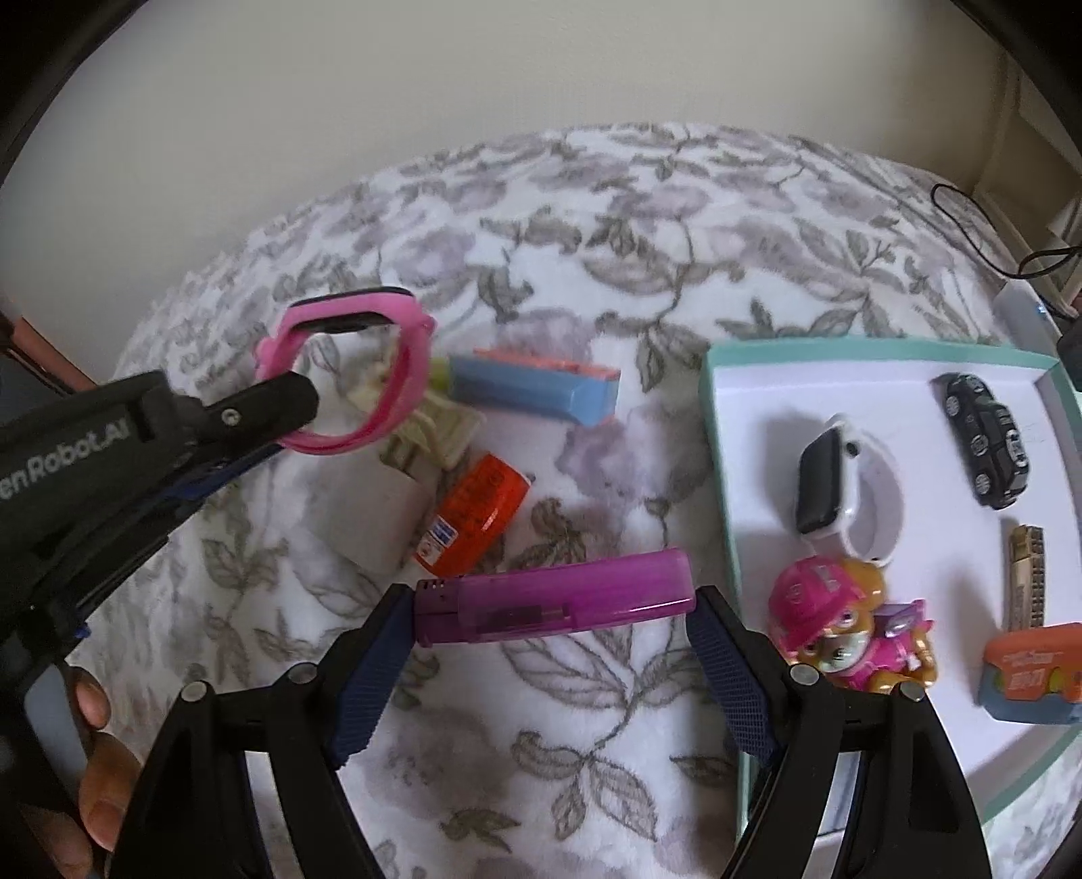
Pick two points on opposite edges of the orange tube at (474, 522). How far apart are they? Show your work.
True size ≈ 2.7 cm
Edge pixels: (442, 497), (496, 539)
Apparent size = √((496 − 442)² + (539 − 497)²) = 68 px
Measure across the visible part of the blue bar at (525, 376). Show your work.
True size ≈ 2.3 cm
Edge pixels: (519, 413), (529, 356)
Apparent size = √((529 − 519)² + (413 − 356)²) = 58 px
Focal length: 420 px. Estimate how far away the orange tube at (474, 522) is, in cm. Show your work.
Distance from the camera = focal length × true size ÷ apparent size = 420 × 2.7 ÷ 68 = 16.7 cm
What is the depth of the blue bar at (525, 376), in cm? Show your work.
Distance from the camera = focal length × true size ÷ apparent size = 420 × 2.3 ÷ 58 = 16.7 cm
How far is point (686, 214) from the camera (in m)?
0.218
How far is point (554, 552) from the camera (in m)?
0.164
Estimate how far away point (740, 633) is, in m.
0.087
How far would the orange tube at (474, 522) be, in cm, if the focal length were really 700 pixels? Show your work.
Distance from the camera = focal length × true size ÷ apparent size = 700 × 2.7 ÷ 68 = 27.8 cm
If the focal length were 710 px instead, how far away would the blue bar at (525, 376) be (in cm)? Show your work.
Distance from the camera = focal length × true size ÷ apparent size = 710 × 2.3 ÷ 58 = 28.2 cm
